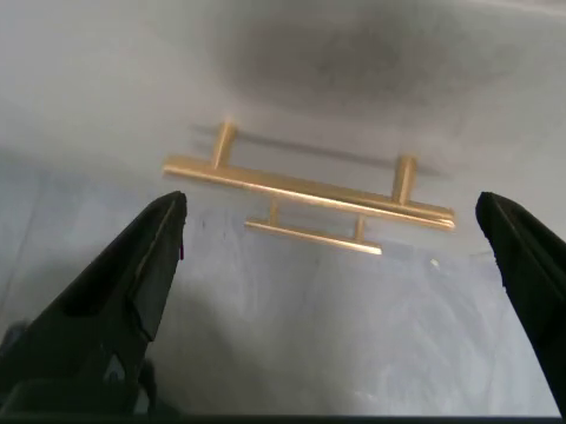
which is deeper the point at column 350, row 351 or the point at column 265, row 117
The point at column 350, row 351
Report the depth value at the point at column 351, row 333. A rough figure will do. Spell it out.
Fifty-nine centimetres
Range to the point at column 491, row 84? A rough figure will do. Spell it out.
Twelve centimetres
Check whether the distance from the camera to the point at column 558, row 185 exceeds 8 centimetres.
Yes
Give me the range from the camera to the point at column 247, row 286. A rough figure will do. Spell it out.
Sixty-one centimetres
